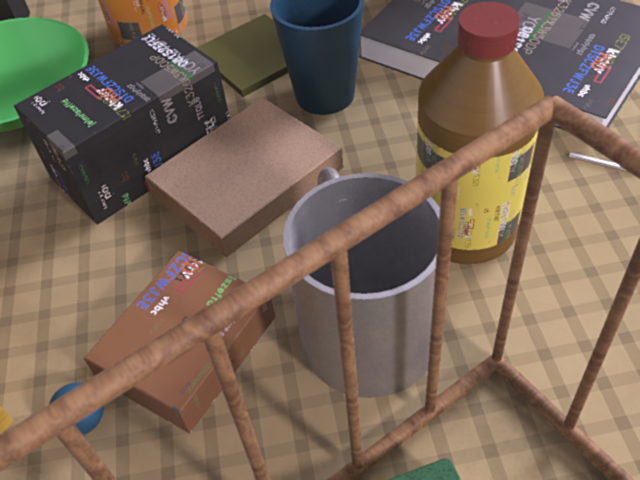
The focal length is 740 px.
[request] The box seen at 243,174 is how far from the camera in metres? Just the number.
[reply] 0.503
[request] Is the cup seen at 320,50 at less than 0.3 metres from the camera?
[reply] No
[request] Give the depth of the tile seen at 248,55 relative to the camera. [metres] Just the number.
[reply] 0.611
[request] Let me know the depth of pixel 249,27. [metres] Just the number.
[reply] 0.636
